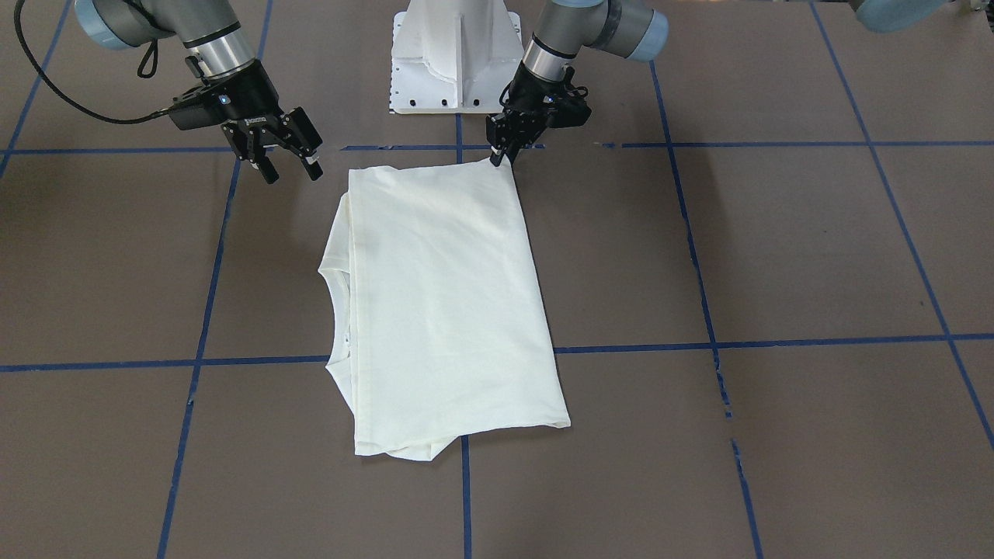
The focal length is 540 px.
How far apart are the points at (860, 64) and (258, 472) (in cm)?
137.6
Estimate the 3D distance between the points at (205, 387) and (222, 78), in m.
0.439
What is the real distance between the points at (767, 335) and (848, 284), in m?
0.187
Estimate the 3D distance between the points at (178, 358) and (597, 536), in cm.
66.8
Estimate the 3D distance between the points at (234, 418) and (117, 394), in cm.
17.6
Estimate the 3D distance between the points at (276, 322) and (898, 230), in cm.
108.8
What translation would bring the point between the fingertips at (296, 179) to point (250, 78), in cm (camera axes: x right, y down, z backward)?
-1.6, -11.1, 11.7
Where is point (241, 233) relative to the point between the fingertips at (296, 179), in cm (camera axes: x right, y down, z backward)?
-12.4, 7.4, -8.4
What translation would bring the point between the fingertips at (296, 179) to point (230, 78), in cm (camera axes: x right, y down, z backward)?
-3.3, -10.4, 13.6
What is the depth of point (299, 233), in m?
0.912
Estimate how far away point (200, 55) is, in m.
0.675
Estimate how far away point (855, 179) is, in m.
1.010
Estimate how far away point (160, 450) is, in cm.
75.5
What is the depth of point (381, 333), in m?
0.837
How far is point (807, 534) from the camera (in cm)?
74.9
